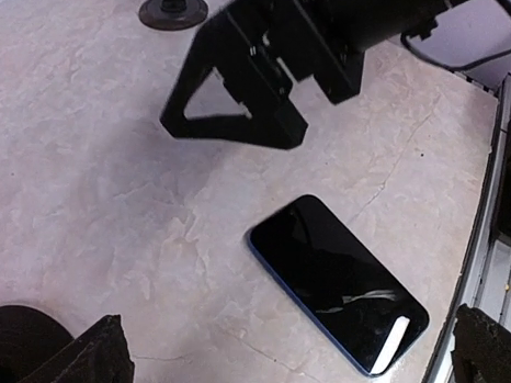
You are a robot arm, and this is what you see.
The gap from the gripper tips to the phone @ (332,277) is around 19.1 cm.
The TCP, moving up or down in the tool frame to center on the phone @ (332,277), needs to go 12.2 cm down.
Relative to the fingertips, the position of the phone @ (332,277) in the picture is higher.
